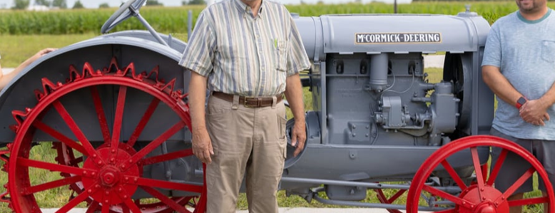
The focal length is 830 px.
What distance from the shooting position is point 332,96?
178 inches

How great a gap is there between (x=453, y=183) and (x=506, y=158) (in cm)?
48

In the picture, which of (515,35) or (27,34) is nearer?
(515,35)

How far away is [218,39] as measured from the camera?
12.1ft

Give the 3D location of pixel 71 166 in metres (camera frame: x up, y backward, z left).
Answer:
(-0.30, -4.01, 1.01)

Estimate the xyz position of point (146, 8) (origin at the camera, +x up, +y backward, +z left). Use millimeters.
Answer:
(5078, -42600, 6784)

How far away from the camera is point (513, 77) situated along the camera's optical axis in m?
4.24

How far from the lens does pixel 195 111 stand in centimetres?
373

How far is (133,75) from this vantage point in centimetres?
405

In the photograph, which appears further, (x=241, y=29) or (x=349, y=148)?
(x=349, y=148)

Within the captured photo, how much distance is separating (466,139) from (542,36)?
0.63 m

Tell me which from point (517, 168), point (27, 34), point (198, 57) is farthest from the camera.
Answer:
point (27, 34)

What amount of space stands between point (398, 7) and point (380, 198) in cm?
3354

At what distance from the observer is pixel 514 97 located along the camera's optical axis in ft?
13.8

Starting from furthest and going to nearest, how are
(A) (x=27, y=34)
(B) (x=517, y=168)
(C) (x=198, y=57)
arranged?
(A) (x=27, y=34) → (B) (x=517, y=168) → (C) (x=198, y=57)

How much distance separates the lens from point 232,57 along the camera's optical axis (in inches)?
146

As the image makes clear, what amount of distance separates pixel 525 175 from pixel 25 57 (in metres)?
17.9

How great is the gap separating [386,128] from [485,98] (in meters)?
0.56

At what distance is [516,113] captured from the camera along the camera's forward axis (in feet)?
14.1

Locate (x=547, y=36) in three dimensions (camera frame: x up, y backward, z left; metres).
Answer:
(0.35, -4.18, -1.34)

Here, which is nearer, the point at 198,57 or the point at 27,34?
the point at 198,57

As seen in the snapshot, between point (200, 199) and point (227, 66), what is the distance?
2.57ft

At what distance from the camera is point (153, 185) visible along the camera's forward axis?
4105 mm
